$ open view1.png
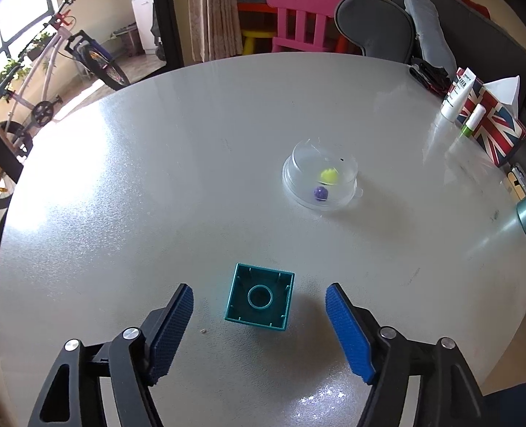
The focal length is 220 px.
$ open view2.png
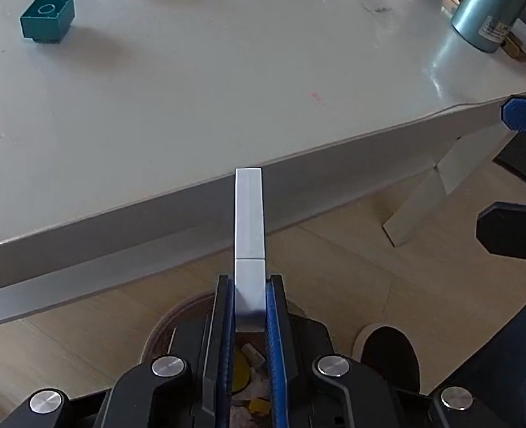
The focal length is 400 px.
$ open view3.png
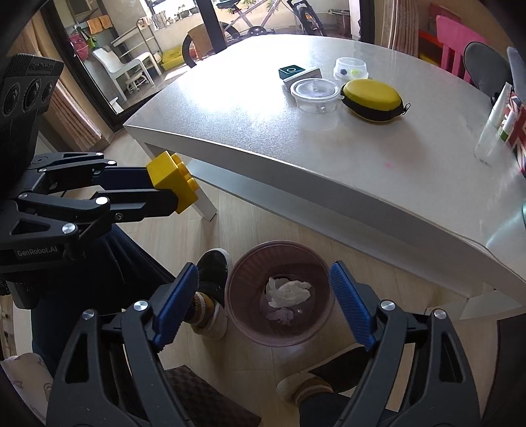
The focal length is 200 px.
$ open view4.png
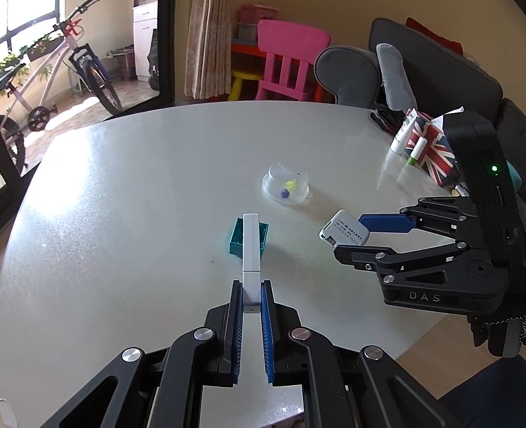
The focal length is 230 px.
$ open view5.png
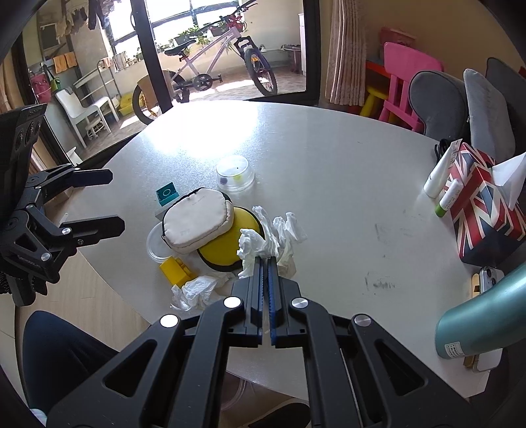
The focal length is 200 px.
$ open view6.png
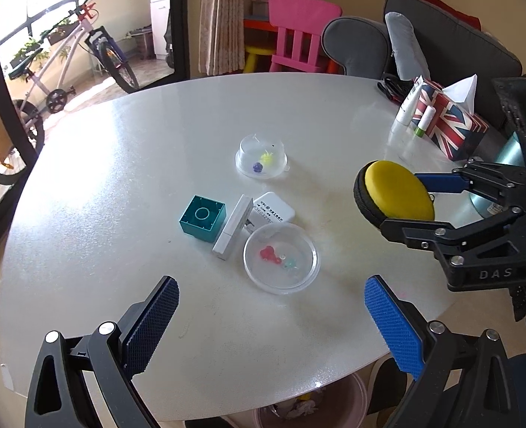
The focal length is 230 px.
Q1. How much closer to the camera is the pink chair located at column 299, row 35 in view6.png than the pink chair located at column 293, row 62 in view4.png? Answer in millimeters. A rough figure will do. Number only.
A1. 151

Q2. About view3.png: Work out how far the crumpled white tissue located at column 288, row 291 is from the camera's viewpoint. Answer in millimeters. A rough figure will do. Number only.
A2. 526

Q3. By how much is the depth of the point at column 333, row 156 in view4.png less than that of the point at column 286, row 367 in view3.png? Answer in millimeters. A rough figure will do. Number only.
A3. 60

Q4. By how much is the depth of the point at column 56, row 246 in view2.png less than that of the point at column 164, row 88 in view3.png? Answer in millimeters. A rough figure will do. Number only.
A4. 200

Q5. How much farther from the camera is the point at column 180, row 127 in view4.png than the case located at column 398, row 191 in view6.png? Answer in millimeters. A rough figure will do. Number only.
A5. 226

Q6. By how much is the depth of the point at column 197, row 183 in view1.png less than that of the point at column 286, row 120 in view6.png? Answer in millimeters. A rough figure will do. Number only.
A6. 154

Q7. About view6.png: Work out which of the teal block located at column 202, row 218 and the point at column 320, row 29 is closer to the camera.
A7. teal block located at column 202, row 218

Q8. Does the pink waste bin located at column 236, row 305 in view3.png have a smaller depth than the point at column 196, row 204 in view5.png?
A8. Nope

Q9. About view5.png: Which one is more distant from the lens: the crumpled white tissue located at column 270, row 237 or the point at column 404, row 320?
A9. point at column 404, row 320

